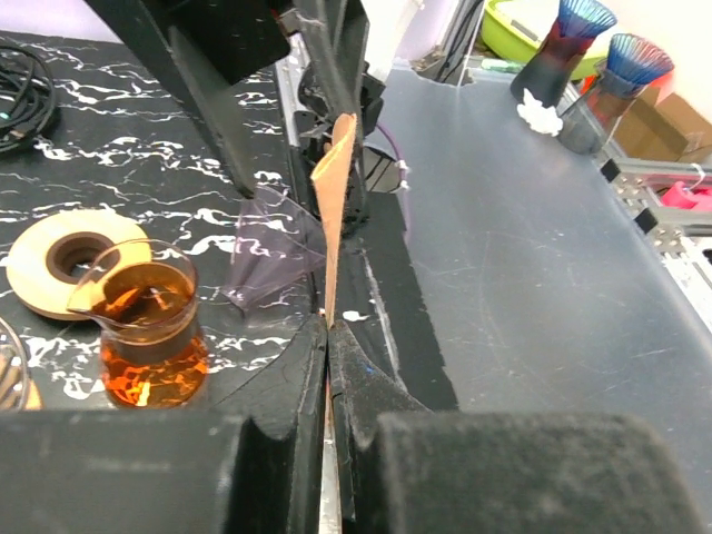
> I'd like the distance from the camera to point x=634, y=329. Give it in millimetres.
About 591 mm
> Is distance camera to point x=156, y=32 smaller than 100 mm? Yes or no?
No
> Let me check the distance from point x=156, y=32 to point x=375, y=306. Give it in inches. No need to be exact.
About 14 in
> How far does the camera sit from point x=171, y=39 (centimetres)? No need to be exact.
About 19 cm
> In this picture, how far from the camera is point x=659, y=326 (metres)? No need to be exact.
About 0.61 m
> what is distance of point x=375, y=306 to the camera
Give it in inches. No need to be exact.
About 20 in
